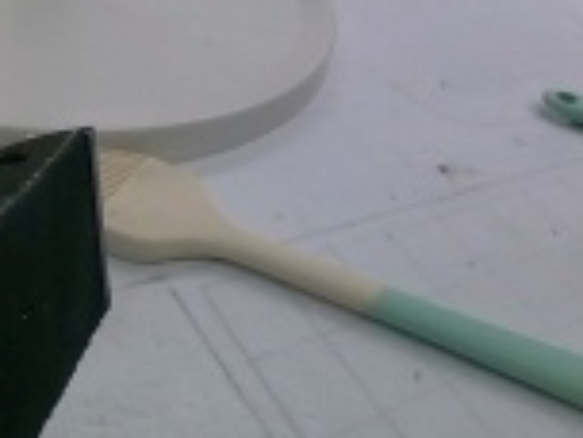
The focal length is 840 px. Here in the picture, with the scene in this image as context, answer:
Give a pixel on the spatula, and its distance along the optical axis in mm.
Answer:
(450, 343), 202 mm

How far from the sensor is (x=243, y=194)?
0.765 ft

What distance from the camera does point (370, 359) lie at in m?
0.197

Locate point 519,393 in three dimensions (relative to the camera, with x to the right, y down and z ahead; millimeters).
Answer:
(54, 41, 199)

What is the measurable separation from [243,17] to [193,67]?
1.73 inches

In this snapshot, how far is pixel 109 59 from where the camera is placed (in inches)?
9.82

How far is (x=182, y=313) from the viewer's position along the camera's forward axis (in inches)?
7.70

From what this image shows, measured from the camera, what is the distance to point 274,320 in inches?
7.86

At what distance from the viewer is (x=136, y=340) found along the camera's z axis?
18.6 centimetres

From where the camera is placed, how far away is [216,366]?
0.608ft

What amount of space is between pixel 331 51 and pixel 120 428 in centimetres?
16.4

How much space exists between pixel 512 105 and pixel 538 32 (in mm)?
80

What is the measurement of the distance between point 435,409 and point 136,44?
0.145m

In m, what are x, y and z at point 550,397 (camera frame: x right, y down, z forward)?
(0.062, 0.042, 0.200)

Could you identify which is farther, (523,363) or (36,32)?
(36,32)

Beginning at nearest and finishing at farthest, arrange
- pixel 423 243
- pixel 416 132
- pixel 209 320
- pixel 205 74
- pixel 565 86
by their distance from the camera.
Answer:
1. pixel 209 320
2. pixel 423 243
3. pixel 205 74
4. pixel 416 132
5. pixel 565 86

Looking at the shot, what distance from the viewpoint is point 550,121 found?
0.308 meters
